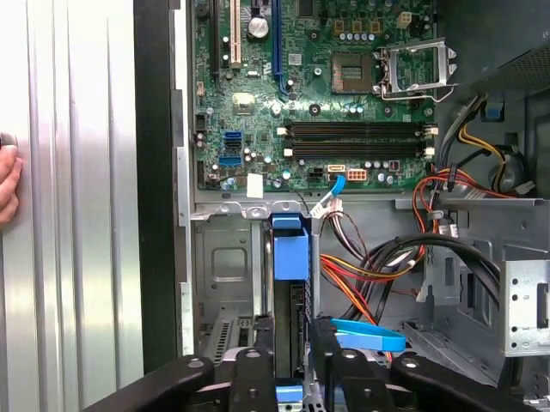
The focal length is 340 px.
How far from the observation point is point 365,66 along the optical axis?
35.4 centimetres

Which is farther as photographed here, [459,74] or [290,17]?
[290,17]

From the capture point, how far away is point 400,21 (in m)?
0.348

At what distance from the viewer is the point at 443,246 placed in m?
0.291

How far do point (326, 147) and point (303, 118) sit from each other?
0.039 meters

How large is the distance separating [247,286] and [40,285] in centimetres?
22.1

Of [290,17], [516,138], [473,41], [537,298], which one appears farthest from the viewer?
[516,138]

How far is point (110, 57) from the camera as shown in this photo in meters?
0.356

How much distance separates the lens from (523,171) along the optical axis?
37.2cm

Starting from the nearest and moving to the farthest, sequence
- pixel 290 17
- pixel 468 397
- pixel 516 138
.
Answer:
pixel 468 397 < pixel 290 17 < pixel 516 138

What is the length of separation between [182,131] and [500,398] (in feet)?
0.593

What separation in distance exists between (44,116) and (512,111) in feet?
1.671

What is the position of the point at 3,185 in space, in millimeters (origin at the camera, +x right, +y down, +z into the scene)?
(-268, -24, 331)

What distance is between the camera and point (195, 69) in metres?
0.346

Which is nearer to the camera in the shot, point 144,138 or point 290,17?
point 144,138

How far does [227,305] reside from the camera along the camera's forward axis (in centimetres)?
36.7

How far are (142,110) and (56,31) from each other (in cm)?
26.2

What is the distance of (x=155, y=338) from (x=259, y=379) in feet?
0.383

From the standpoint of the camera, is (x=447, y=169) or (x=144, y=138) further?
(x=447, y=169)

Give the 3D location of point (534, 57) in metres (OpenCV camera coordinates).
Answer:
(0.196, -0.115, 0.253)

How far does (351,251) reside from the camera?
0.338 metres

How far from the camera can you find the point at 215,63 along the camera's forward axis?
13.32 inches

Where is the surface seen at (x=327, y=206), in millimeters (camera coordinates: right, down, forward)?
(55, -4, 355)
